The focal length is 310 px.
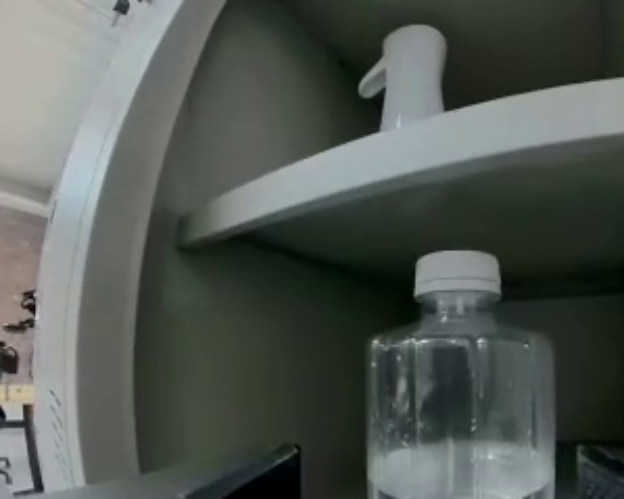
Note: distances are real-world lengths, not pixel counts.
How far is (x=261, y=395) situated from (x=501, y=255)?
202 millimetres

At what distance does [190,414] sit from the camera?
18.3 centimetres

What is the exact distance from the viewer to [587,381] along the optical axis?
249 mm

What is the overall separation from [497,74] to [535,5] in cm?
9.6

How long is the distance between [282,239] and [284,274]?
0.148 feet

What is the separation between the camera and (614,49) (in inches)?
7.06

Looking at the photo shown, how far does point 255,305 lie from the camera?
0.23m

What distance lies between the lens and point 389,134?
0.347ft

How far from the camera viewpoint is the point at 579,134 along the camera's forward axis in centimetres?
6.2

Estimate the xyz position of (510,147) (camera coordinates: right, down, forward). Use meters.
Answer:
(0.053, -0.031, 0.075)

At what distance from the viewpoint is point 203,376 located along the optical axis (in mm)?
195

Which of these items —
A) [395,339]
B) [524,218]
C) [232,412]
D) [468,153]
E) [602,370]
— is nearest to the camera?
[468,153]

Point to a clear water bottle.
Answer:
[462, 460]

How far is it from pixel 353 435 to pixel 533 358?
0.24m

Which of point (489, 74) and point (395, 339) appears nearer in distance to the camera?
point (395, 339)

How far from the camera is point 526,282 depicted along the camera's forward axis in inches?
10.43

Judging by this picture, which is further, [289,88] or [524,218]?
[289,88]

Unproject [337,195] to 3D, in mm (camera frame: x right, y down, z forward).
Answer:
(9, -20, 119)
